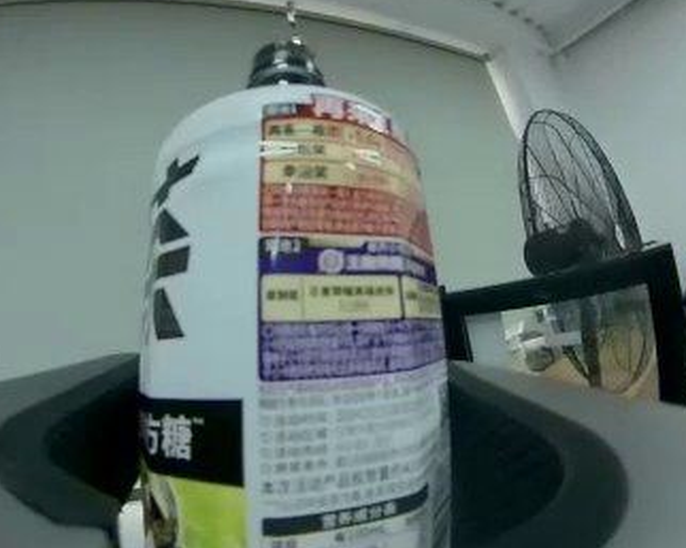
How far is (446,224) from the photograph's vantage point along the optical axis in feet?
5.824

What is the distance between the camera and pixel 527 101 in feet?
7.143

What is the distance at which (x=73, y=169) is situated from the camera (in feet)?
3.055

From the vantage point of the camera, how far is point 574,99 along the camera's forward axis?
2.557m

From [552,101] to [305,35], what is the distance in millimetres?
2250

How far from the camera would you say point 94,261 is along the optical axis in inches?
38.22

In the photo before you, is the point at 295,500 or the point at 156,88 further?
the point at 156,88

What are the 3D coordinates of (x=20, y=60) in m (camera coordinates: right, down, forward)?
(-1.409, -0.870, 0.778)

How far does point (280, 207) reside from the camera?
0.082 m

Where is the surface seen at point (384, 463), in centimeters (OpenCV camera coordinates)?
(1.2, 5.0, 8.3)

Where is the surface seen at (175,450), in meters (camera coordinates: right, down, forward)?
(-0.043, 0.050, 0.078)

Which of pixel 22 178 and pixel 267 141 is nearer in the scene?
pixel 267 141

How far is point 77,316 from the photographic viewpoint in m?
0.934

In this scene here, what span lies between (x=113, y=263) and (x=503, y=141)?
255.9 cm

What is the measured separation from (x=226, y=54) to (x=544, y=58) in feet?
9.955

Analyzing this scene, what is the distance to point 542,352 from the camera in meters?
1.760

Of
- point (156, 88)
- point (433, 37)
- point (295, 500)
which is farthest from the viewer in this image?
point (433, 37)

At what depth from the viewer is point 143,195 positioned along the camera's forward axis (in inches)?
41.98

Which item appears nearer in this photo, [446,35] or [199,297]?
[199,297]

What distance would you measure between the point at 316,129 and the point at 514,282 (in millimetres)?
525

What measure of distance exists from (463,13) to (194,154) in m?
2.752

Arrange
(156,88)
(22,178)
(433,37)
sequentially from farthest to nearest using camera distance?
(433,37) → (156,88) → (22,178)
